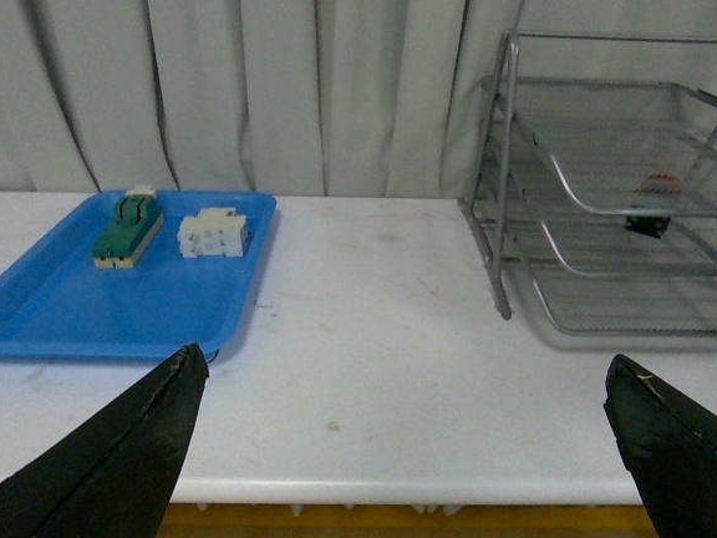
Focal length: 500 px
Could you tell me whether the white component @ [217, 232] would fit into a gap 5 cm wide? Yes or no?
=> No
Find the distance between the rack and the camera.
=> 62.3 cm
